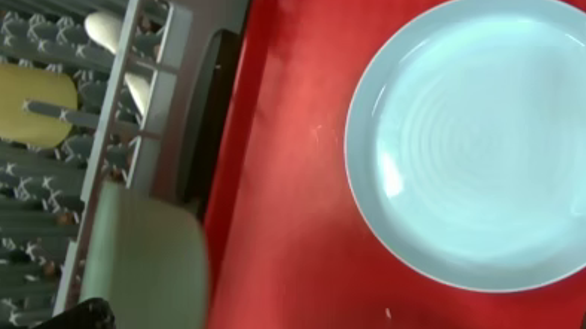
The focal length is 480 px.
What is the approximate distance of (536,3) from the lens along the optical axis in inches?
10.95

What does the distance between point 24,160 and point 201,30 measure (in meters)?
0.203

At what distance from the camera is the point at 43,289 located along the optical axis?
16.05 inches

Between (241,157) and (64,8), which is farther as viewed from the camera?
(64,8)

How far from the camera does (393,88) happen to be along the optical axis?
33.0cm

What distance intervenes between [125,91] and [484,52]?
0.267 m

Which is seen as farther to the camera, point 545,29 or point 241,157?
point 241,157

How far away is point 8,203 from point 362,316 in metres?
0.350

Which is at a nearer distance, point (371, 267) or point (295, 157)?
point (371, 267)

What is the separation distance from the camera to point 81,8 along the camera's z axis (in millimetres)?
488

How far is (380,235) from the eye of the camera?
314mm

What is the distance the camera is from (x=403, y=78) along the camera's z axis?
12.86 inches

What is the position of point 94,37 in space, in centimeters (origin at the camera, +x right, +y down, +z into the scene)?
(-18.2, -11.8, 46.3)

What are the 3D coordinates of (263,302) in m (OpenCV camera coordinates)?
(-0.021, 0.105, 0.376)

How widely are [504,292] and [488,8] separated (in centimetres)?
17.6

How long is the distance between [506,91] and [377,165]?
0.099m

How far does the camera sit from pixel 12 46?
0.492 metres

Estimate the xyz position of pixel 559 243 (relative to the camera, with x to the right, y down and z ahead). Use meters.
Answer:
(0.155, 0.046, 0.265)

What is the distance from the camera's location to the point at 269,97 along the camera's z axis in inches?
15.46

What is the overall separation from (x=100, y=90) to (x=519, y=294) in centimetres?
39.9

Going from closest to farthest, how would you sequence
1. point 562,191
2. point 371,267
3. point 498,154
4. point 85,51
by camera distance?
1. point 562,191
2. point 498,154
3. point 371,267
4. point 85,51

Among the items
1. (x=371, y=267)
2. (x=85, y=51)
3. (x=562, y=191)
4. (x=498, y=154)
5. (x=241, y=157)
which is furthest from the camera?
(x=85, y=51)

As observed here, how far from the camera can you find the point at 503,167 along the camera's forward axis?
29.0cm
